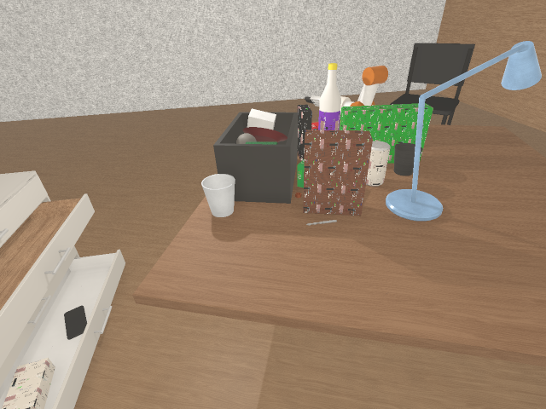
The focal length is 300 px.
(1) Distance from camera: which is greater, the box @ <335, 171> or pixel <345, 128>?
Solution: Pixel <345, 128>.
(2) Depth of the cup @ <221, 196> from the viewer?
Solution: 0.753 m.
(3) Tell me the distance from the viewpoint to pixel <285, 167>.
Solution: 0.784 m.
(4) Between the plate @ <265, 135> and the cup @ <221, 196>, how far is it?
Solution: 0.266 m.
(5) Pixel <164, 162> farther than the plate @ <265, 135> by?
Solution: 1.779 m.
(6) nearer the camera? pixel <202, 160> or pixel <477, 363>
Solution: Pixel <477, 363>.
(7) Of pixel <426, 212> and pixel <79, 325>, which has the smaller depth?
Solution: Pixel <426, 212>.
